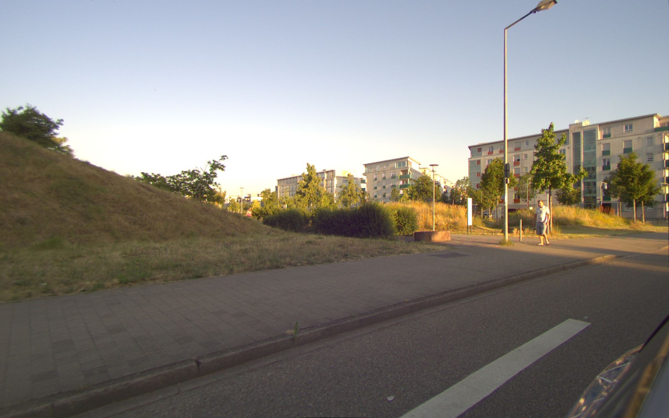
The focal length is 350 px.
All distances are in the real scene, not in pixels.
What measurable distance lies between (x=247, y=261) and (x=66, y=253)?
474 centimetres

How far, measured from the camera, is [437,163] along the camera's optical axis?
22.1 metres

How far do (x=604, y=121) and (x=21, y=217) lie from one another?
8566 centimetres

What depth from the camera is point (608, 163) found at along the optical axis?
65985 millimetres

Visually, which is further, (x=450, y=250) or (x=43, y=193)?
(x=43, y=193)

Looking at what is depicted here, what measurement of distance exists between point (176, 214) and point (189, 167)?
31.0ft

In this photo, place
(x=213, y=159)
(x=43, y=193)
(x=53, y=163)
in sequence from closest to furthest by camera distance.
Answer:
(x=43, y=193), (x=53, y=163), (x=213, y=159)

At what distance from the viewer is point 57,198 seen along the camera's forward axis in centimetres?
1330

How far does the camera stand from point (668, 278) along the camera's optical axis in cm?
749

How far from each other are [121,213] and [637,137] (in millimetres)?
81380

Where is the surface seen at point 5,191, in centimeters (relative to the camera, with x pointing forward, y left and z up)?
(1252, 1175, 48)

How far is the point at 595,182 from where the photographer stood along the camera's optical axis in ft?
228

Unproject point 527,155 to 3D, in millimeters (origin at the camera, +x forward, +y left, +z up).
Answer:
(78277, -44569, 10869)

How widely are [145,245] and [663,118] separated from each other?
85.7 metres

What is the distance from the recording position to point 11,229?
10817mm

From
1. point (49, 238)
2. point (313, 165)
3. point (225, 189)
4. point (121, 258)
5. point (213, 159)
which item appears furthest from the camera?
point (225, 189)

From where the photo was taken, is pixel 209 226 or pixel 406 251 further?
pixel 209 226

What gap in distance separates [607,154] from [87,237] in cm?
8268

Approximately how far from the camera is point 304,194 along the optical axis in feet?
130

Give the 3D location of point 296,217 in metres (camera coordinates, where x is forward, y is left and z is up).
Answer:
(20.93, 2.01, -0.70)

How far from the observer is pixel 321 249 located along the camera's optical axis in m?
10.1

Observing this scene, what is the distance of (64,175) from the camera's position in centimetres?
1493

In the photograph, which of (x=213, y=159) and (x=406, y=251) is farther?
(x=213, y=159)
